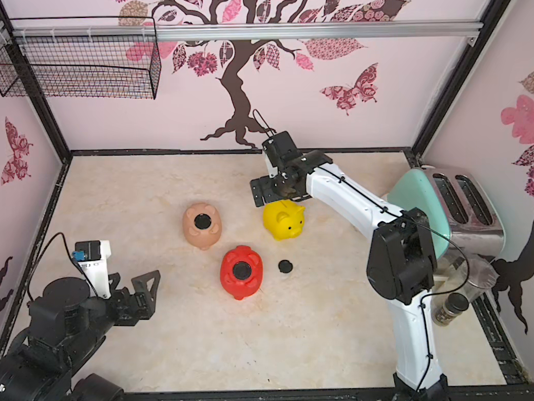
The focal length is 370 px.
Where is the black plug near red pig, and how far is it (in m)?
(241, 270), 0.866 m
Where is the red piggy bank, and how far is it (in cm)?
(241, 270), 86.6 cm
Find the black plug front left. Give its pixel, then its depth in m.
(202, 221), 0.951 m
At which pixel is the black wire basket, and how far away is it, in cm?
(118, 69), 82.5 cm
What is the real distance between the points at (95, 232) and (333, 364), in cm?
69.8
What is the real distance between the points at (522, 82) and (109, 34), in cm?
97.6
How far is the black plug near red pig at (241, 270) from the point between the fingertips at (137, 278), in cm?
27.0
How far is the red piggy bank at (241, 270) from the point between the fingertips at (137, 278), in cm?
27.0
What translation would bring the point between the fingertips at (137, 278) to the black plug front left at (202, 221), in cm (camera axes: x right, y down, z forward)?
9.9, -7.9, 26.8
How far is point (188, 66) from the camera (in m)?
1.049
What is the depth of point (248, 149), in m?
1.269
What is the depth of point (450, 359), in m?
0.829
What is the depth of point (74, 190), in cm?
113.7
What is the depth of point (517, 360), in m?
0.873
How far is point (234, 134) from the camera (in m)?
1.232
